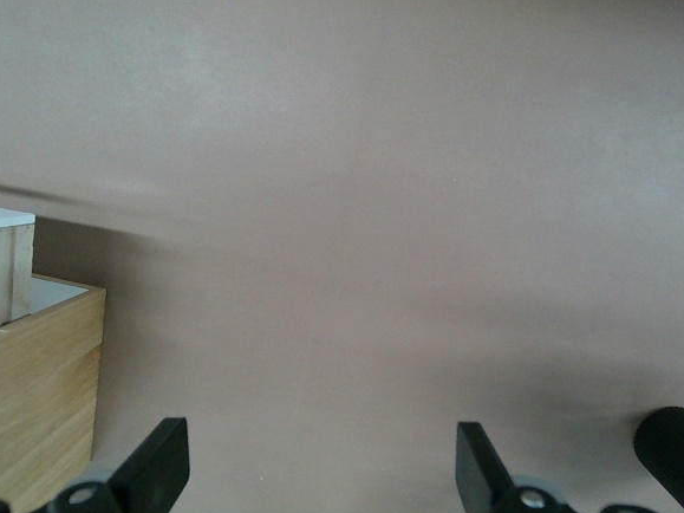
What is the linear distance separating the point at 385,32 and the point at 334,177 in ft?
0.556

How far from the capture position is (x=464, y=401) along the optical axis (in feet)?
1.906

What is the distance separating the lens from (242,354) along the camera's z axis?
0.590 metres

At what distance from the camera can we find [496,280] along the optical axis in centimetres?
55.0

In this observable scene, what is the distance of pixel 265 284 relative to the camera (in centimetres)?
57.0

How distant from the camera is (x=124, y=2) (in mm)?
522

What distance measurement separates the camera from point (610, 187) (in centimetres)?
52.1

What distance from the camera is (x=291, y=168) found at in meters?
0.542

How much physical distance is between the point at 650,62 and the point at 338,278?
16.80 inches

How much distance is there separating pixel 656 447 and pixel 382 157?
18.85 inches

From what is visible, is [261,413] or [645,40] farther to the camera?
[261,413]

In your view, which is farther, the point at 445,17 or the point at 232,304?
the point at 232,304

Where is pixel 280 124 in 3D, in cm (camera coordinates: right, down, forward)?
(-7.1, -15.2, 53.4)

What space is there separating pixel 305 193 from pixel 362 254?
10.0 cm

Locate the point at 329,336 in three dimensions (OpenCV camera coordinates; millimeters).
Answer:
(-16, 101, 577)

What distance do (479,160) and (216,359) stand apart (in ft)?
1.342

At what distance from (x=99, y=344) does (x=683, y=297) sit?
734mm

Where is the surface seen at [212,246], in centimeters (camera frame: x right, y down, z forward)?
(-15.9, -1.2, 56.6)

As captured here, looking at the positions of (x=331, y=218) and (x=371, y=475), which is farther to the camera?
(x=371, y=475)

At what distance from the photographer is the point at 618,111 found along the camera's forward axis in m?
0.505

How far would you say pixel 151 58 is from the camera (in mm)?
530
